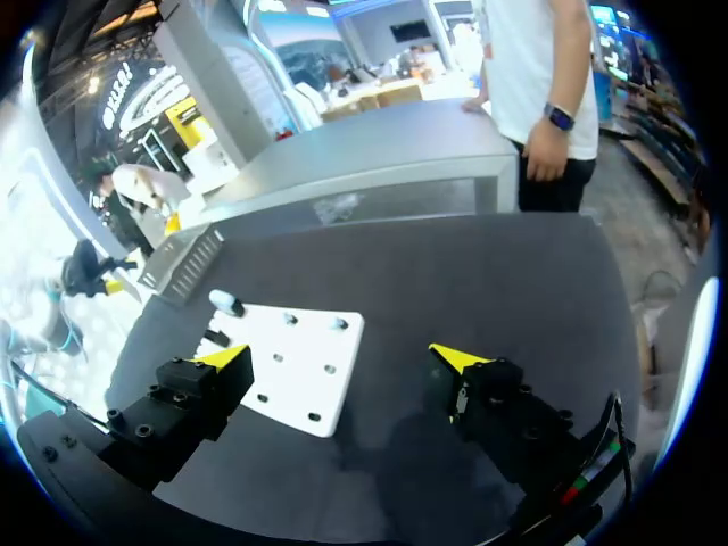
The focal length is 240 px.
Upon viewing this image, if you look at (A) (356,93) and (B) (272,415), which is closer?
(B) (272,415)

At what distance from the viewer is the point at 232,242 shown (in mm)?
590

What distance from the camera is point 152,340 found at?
0.456m

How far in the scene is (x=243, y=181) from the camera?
38.16 inches

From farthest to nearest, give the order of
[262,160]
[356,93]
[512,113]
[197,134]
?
[197,134], [356,93], [262,160], [512,113]

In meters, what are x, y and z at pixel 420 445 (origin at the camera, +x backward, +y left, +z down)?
(-0.179, -0.068, 0.174)

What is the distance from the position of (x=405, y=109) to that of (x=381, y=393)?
1.052 m

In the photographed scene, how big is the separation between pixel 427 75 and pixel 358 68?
121.5cm

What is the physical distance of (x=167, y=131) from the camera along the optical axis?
12.138 feet

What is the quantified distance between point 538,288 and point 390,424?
9.17 inches

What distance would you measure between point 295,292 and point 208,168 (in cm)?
393.4

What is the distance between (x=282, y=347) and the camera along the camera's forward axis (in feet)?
1.021

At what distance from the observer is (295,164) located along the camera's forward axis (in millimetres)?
826

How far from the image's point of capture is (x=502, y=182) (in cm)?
43.7

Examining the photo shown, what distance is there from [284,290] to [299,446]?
0.817 feet

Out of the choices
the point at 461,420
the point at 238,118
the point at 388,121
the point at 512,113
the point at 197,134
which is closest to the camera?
the point at 461,420

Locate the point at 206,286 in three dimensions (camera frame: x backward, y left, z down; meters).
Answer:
(-0.506, 0.346, 0.049)

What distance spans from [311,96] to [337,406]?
349.0cm

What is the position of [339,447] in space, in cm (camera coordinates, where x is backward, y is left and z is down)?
(-20.3, 1.2, 19.3)

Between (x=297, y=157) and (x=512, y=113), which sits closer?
(x=512, y=113)

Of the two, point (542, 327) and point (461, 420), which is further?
point (542, 327)

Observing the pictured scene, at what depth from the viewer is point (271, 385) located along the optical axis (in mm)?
279

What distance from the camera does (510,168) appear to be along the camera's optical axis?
40.5 centimetres
